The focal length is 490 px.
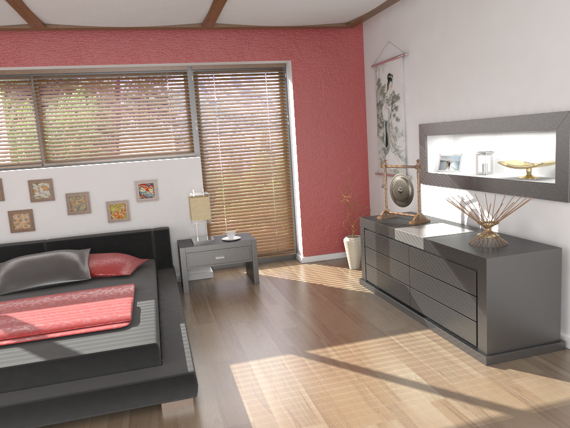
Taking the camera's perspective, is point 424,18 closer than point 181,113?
Yes

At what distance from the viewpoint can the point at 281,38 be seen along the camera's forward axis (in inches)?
194

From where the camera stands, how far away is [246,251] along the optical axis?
4.56m

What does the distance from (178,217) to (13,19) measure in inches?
83.2

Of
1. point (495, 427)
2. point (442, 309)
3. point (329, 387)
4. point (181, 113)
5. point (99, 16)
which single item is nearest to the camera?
point (495, 427)

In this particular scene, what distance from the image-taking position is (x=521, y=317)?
280 centimetres

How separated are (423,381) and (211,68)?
11.9ft

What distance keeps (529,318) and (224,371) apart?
178cm

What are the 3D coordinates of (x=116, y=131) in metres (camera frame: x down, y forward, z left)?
(-0.80, 4.81, 1.64)

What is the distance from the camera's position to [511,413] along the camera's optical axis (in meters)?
2.28

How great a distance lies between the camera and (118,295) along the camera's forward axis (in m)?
3.39

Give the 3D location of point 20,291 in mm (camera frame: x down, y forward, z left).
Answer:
(577, 3693, 1980)

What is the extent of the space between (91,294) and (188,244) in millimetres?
1220

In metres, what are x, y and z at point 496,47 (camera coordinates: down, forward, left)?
(-1.10, 3.24, -1.39)

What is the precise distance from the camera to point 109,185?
4592 mm

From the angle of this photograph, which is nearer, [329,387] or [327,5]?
[329,387]

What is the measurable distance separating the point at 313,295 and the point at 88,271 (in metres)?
1.84

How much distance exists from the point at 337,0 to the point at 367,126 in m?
1.73

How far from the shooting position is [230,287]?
4571 mm

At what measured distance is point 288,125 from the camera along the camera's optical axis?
5278 millimetres

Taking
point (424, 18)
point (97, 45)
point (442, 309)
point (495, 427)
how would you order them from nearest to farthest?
point (495, 427), point (442, 309), point (424, 18), point (97, 45)

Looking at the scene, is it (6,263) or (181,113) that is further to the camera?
(181,113)

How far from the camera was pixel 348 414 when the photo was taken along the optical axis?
2.36m
